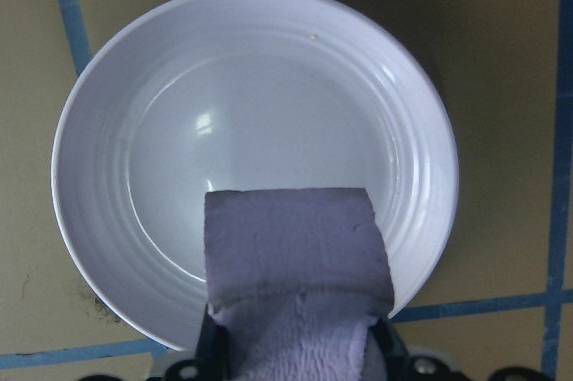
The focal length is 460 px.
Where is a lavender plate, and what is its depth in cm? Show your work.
Position in the image: (233, 89)
Opposite edges: (52, 193), (449, 127)
Apparent span = √((449 - 52)² + (193 - 127)²) = 402 px
True span ≈ 19.5 cm
Depth = focal length × true span / apparent span = 460 × 19.5 / 402 = 22.3 cm
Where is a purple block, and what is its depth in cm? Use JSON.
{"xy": [294, 254], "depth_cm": 14.5}
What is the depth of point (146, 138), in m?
0.241
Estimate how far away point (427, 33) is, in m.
0.229
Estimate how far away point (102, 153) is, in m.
0.237
